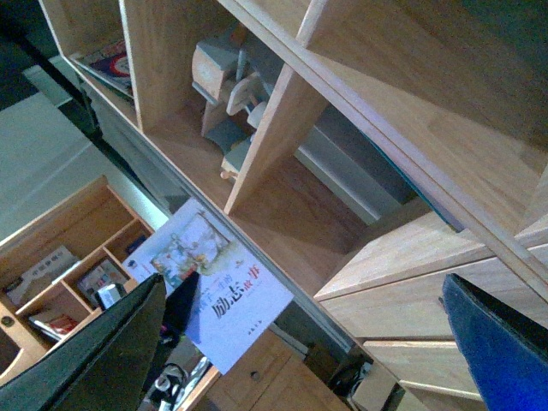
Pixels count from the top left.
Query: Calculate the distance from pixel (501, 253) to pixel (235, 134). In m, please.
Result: 0.734 m.
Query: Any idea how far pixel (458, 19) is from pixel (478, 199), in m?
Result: 0.310 m.
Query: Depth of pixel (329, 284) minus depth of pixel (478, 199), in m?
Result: 0.490 m.
